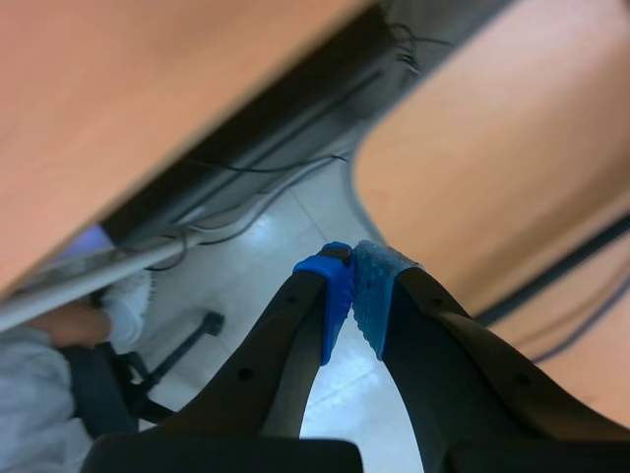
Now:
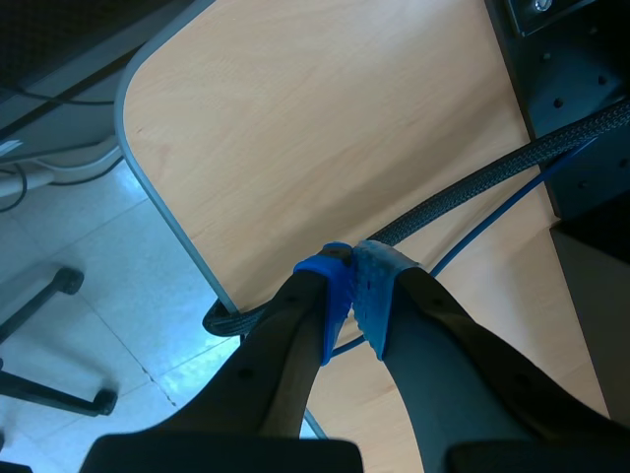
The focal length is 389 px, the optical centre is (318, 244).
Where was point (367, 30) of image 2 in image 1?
[548, 85]
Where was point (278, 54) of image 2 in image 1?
[474, 114]
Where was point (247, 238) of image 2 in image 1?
[448, 263]
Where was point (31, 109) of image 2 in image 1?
[225, 180]
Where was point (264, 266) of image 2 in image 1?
[462, 286]
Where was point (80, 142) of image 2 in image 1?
[231, 205]
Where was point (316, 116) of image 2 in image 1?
[507, 158]
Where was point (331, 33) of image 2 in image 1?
[517, 92]
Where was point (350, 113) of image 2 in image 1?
[536, 153]
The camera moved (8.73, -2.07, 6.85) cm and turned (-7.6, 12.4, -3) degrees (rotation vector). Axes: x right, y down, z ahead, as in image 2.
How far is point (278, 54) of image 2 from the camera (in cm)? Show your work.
In image 1: (474, 114)
Lens distortion: small
Corrected for the turn = (474, 114) rotated by (7.6, -12.4, 3) degrees = (396, 70)
Shift in x = 396 - 278 = 118 px
Pixels from centre = 396 - 318 = 78 px
Depth = (focal length * move right - pixels from centre * move ahead) / shift = (389 * 8.73 - 78 * 6.85) / 118 = (3395.97 - 534.3) / 118 = 2861.67 / 118 = 24.3 cm
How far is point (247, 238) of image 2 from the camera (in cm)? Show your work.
In image 1: (448, 263)
Lens distortion: small
Corrected for the turn = (448, 263) rotated by (7.6, -12.4, 3) degrees = (360, 216)
Shift in x = 360 - 247 = 113 px
Pixels from centre = 360 - 318 = 42 px
Depth = (focal length * move right - pixels from centre * move ahead) / shift = (389 * 8.73 - 42 * 6.85) / 113 = (3395.97 - 287.7) / 113 = 3108.27 / 113 = 27.5 cm
